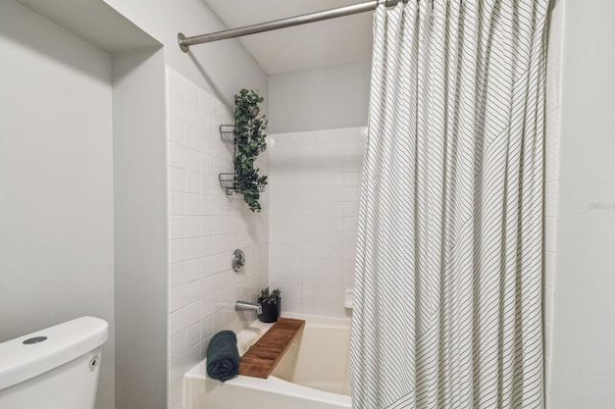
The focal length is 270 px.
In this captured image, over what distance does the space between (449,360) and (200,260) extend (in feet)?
3.71

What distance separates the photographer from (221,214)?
5.05 feet

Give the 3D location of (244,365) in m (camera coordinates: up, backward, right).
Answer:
(-0.80, -1.35, -0.31)

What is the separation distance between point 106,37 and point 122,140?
410 millimetres

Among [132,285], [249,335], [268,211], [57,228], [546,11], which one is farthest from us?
[268,211]

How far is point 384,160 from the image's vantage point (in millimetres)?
967

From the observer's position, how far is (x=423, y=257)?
0.90 m

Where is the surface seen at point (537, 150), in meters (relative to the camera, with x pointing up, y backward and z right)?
(0.16, -0.80, 0.68)

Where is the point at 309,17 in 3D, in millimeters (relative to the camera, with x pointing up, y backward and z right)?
(735, -1072, 8)

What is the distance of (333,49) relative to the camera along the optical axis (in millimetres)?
1806

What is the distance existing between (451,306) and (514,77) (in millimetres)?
734

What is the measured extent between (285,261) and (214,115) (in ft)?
3.83

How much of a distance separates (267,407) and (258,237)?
104 cm

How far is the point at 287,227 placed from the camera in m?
2.11

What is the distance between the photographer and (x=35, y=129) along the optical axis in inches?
37.8

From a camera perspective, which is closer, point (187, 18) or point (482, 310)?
point (482, 310)

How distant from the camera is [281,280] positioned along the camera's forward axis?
212 cm

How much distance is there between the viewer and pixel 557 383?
2.41 ft

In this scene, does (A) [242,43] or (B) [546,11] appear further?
(A) [242,43]

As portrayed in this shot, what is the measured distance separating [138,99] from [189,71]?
0.90ft

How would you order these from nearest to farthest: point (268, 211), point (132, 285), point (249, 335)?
1. point (132, 285)
2. point (249, 335)
3. point (268, 211)

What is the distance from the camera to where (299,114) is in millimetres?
2088
